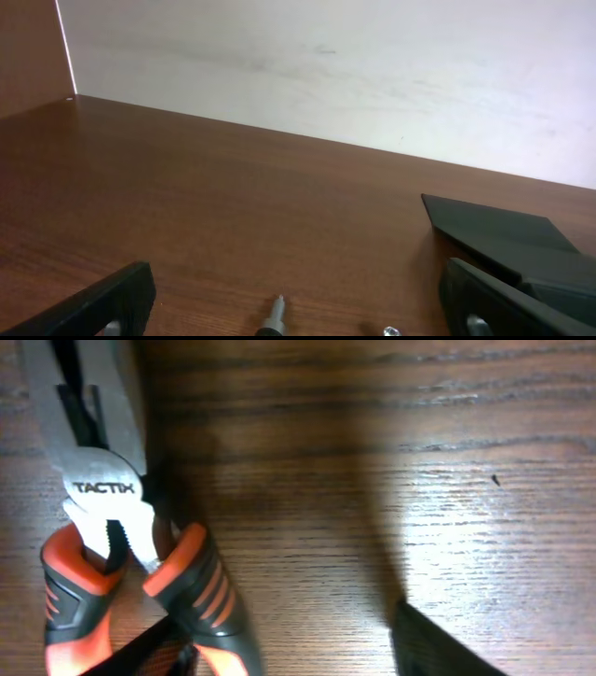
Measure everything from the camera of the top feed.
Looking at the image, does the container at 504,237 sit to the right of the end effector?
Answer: Yes.
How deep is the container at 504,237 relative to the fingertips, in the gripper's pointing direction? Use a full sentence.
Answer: The remaining forward travel before the fingers are even with the container at 504,237 is 268 mm.
